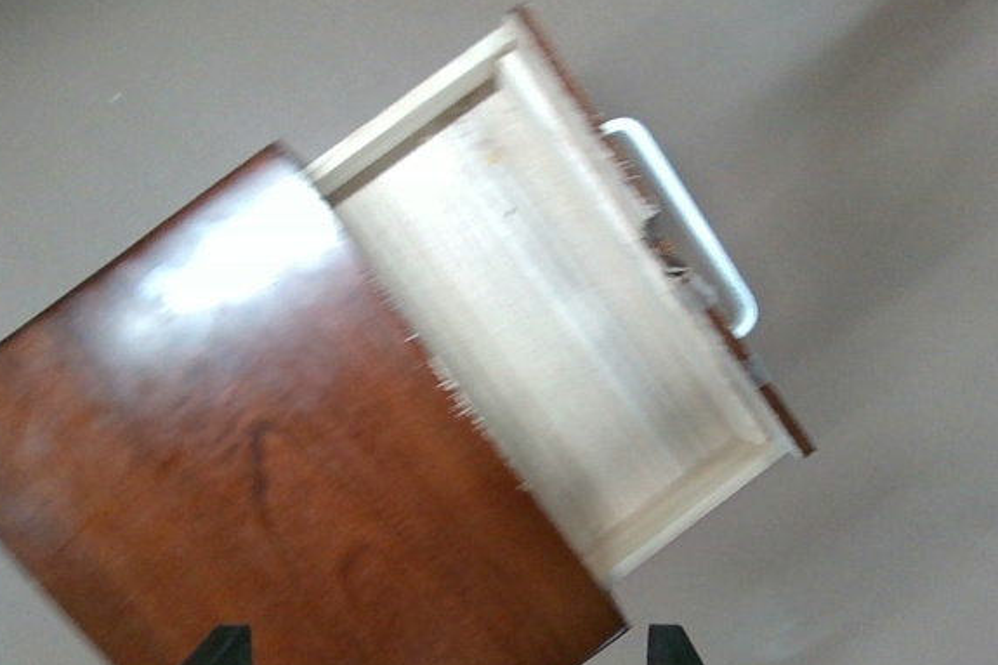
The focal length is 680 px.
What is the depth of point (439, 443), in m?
0.377
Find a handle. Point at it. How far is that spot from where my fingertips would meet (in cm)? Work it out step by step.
Where the fingertips would meet: at (450, 642), depth ≈ 16.4 cm
Handle: at (702, 233), depth ≈ 42.7 cm
Ahead = object depth − fingertip depth = 42.7 − 16.4 = 26.3 cm
Right of the fingertips ≈ 14.3 cm
Down from the fingertips ≈ -16.0 cm
Total distance = √(ahead² + right² + down²) = √(26.3² + 14.3² + (-16.0)²) = 33.9 cm
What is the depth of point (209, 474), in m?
0.371
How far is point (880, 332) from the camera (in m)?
0.603
